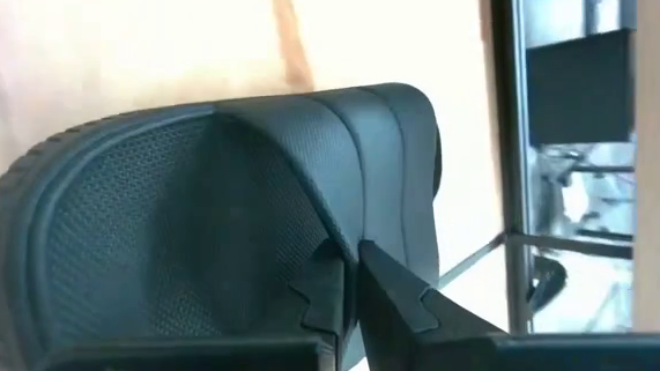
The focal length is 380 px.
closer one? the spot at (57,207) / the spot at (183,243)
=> the spot at (57,207)
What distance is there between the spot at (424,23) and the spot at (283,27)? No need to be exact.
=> 13 centimeters
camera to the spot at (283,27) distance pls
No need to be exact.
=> 19 centimeters
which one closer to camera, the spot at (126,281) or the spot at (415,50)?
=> the spot at (126,281)
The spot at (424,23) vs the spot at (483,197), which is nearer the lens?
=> the spot at (424,23)
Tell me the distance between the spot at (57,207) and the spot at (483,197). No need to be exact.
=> 33 centimeters
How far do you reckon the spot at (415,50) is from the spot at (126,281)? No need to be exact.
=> 24 centimeters
